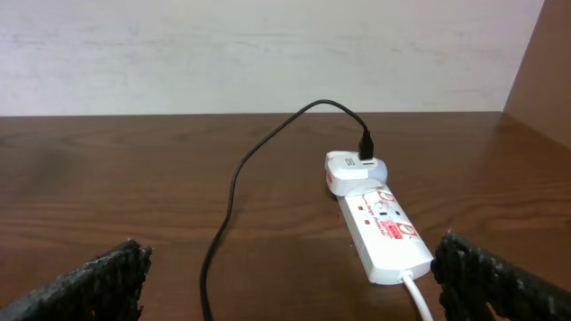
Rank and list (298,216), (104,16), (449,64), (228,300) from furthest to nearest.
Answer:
(449,64) → (104,16) → (298,216) → (228,300)

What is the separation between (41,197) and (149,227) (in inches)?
6.48

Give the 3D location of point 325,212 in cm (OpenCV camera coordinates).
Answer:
(4.9, 6.4, 35.9)

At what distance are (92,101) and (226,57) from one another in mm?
283

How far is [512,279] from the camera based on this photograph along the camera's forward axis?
6.4cm

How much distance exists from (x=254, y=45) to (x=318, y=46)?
0.122 metres

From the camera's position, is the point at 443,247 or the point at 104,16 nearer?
the point at 443,247

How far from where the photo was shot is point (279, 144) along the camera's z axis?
503mm

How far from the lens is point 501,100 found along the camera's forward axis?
2.168 ft

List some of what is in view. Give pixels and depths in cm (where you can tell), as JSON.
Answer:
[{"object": "pale wall", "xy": [267, 52], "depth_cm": 55.9}, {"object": "black cable", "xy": [231, 197]}]

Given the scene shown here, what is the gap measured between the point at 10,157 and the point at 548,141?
92.5 centimetres

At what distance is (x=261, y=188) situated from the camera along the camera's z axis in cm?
39.8

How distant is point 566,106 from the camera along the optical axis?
0.538 meters

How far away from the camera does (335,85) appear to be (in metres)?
0.605

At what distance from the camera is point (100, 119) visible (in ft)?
1.879

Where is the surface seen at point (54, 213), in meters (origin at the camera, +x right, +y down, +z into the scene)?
(-0.278, 0.063, 0.344)

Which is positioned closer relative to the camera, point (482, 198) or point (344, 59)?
point (482, 198)

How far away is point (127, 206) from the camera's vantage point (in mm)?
359
